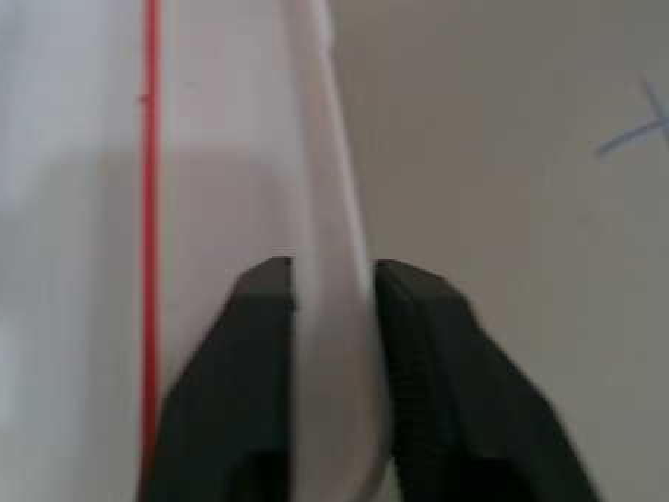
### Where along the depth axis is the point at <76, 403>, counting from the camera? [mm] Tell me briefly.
Looks like 101 millimetres.

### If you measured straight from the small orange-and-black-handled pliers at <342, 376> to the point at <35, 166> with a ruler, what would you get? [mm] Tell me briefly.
I don't see any small orange-and-black-handled pliers in this image.

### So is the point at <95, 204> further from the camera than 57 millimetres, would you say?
yes

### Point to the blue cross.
<662, 123>

